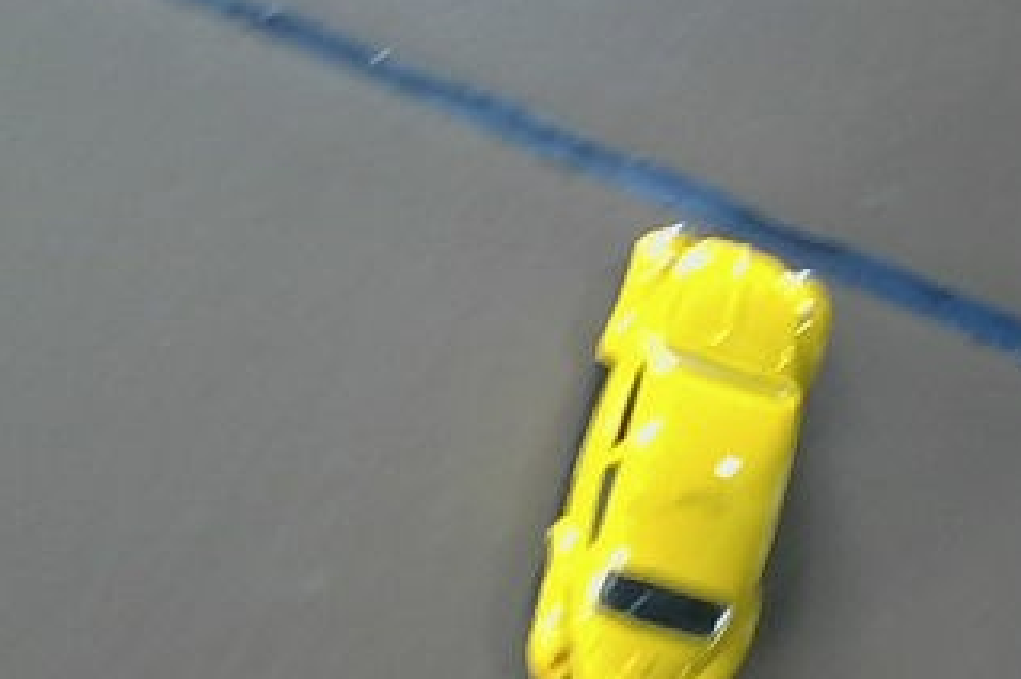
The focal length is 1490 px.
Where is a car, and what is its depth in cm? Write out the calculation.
Position in the image: (708, 347)
Endpoints: (579, 460), (778, 508)
Apparent span = √((778 − 579)² + (508 − 460)²) = 205 px
Real span ≈ 4.3 cm
Depth = focal length × real span ÷ apparent span = 1490 × 4.3 ÷ 205 = 31.3 cm
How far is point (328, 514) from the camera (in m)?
0.32
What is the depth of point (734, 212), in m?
0.35
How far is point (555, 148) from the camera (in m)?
0.35
